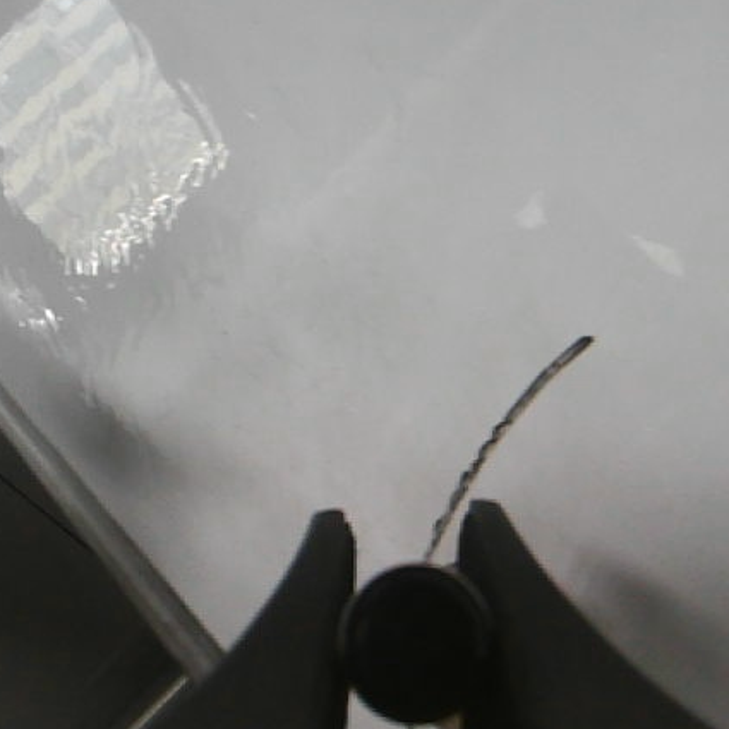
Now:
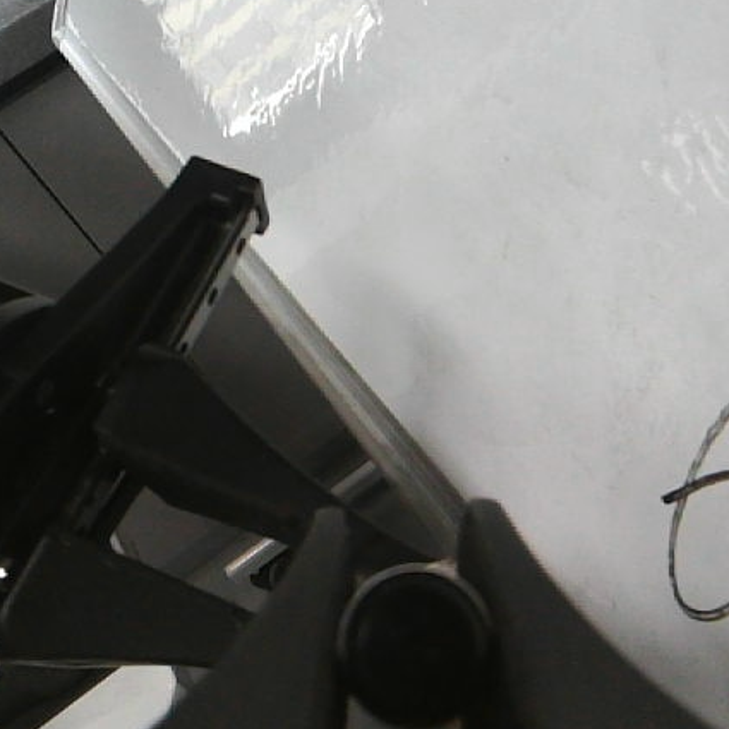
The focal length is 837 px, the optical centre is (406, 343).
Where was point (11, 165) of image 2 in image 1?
out of view
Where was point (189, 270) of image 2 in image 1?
moved
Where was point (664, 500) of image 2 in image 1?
hidden
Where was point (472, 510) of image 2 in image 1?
on the gripper
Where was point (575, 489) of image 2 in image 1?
hidden
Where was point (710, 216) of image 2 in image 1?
[384, 369]
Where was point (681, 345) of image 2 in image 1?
[381, 491]
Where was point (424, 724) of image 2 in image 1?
on the gripper
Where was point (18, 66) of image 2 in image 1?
out of view
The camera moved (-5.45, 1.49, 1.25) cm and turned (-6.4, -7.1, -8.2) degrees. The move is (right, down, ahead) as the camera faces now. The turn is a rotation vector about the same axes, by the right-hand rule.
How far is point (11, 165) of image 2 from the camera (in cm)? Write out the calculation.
In image 1: out of view, so can't triangulate
Depth ≈ 83.1 cm
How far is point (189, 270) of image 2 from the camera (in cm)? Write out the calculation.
In image 1: it moved, so can't triangulate
Depth ≈ 19.5 cm
